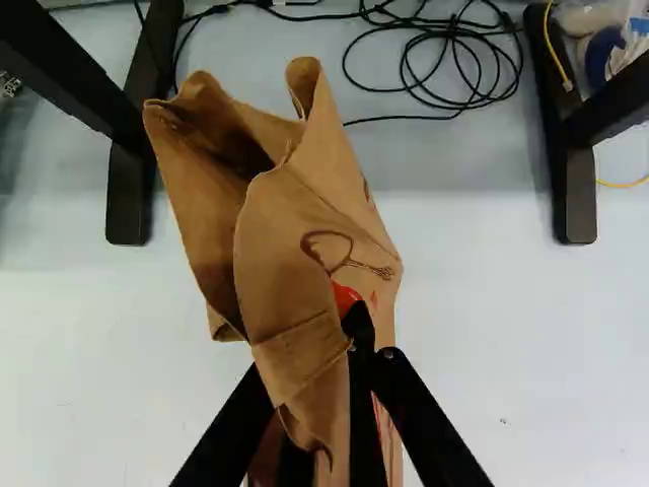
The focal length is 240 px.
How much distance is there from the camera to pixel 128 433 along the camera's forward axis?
0.419 m

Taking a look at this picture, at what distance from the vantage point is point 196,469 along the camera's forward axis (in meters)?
0.078

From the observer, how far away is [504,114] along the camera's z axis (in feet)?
1.794

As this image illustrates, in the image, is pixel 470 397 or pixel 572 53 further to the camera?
pixel 572 53

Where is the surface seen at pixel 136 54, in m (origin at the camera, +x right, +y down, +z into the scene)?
(-0.420, -0.424, 0.498)

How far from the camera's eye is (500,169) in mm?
525

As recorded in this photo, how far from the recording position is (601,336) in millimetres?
475

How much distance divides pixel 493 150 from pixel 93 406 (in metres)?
0.946

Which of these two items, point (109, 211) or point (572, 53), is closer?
point (109, 211)

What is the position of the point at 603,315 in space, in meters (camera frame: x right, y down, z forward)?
(0.556, 0.127, 0.482)

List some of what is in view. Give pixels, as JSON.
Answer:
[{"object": "bag", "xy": [314, 238]}]

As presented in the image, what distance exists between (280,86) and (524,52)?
1.952 ft

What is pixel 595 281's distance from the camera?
19.38 inches

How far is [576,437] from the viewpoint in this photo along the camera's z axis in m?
0.442

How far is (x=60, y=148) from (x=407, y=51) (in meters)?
0.809

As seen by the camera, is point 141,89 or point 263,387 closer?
point 263,387

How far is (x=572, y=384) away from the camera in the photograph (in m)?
0.458

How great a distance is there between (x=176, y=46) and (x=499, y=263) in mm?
874
